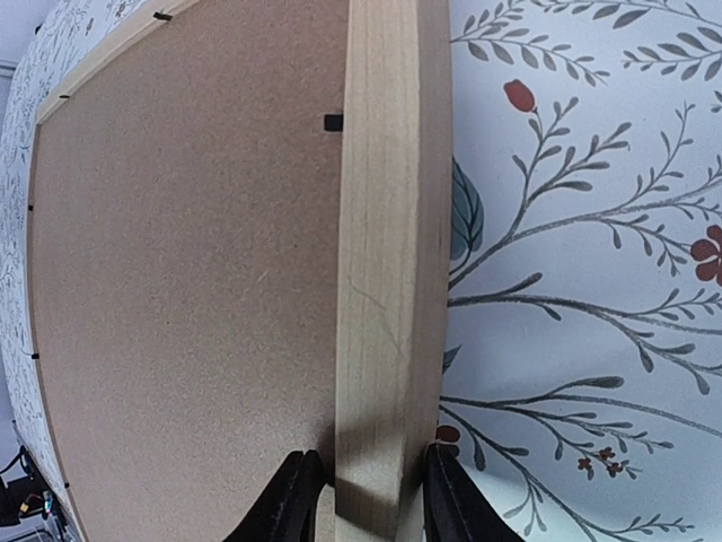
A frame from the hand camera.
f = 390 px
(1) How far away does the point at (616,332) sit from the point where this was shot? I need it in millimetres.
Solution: About 78 millimetres.
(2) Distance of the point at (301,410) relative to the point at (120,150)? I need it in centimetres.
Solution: About 14.5 centimetres.
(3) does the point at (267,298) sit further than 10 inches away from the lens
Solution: No.
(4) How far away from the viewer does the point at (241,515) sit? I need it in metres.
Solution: About 0.123 metres.
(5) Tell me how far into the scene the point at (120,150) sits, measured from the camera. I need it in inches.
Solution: About 6.0 inches.
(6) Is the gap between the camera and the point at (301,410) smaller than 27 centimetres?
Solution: Yes.
